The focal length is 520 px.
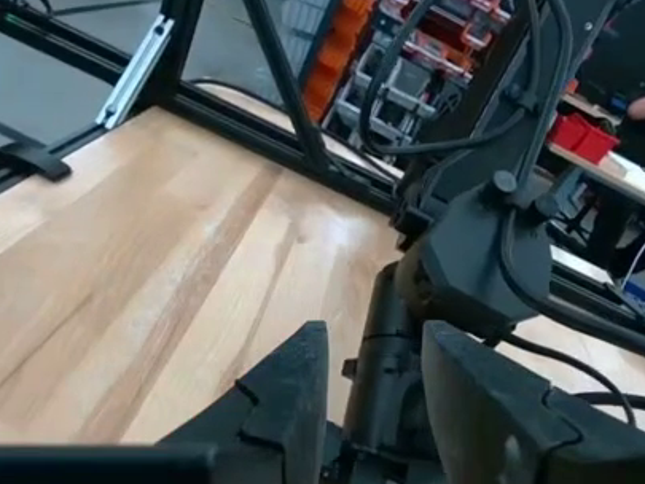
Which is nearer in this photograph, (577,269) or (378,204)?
(378,204)

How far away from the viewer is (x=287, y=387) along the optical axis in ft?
0.24

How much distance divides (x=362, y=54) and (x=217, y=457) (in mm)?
2556

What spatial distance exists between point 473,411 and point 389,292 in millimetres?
221

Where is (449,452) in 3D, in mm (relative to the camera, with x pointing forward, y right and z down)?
(88, 22, 37)

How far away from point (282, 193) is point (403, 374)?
0.37 metres

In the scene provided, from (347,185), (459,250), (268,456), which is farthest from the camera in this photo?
(347,185)

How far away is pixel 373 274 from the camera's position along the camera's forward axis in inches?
21.23

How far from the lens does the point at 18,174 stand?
431 mm

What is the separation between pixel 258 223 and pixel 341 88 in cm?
205.7

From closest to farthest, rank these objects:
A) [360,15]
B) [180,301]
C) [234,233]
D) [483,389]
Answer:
[483,389]
[180,301]
[234,233]
[360,15]

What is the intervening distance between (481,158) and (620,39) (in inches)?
161.36

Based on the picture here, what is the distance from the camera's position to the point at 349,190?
665 millimetres

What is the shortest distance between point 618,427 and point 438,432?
0.04 m

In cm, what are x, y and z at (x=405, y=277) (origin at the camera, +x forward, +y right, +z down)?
(26.0, 4.2, 1.8)

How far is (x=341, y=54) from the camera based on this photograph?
97.28 inches

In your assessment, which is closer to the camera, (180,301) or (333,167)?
(180,301)

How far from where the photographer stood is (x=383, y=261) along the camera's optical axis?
56.9 centimetres

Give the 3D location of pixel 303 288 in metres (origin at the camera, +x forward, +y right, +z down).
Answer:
(0.467, -0.017, 0.043)

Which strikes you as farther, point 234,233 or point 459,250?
point 234,233

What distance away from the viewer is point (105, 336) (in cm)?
33.4

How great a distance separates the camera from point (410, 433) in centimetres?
25.3

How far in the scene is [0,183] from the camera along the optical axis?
41.3 cm
